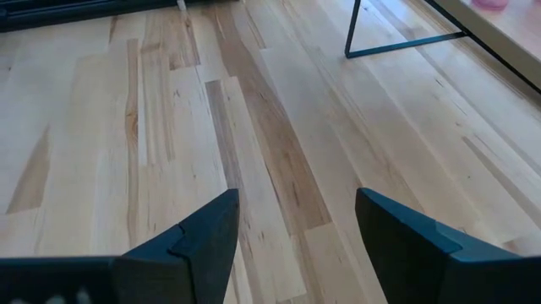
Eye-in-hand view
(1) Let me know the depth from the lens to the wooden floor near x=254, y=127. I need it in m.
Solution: It's roughly 0.320 m from the lens.
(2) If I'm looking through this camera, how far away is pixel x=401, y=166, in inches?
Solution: Depth: 11.3 in.
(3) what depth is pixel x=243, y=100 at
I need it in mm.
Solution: About 344 mm.
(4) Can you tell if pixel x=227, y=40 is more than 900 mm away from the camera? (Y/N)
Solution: N.
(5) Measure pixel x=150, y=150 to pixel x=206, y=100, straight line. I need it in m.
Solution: Estimated: 0.092 m.
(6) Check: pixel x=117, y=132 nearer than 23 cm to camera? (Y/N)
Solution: N.
